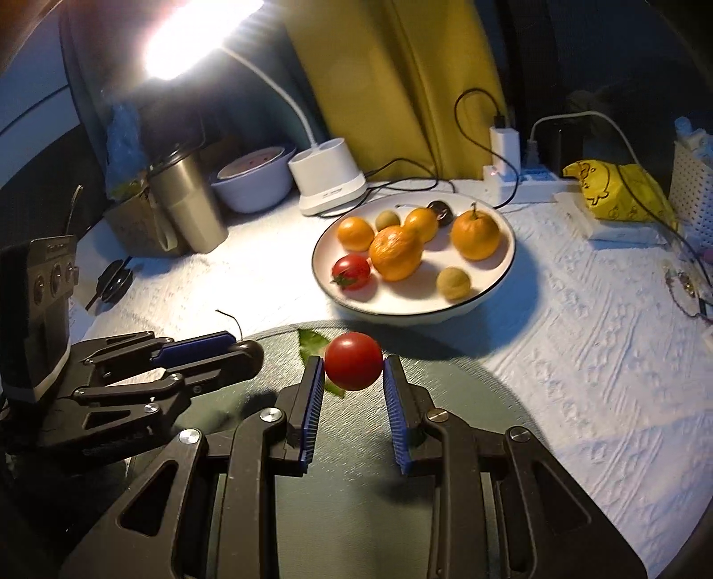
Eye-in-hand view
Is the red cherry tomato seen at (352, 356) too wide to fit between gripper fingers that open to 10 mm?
yes
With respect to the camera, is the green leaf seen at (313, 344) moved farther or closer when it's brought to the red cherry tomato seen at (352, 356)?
closer
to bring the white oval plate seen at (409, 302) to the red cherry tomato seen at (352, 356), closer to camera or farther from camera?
closer
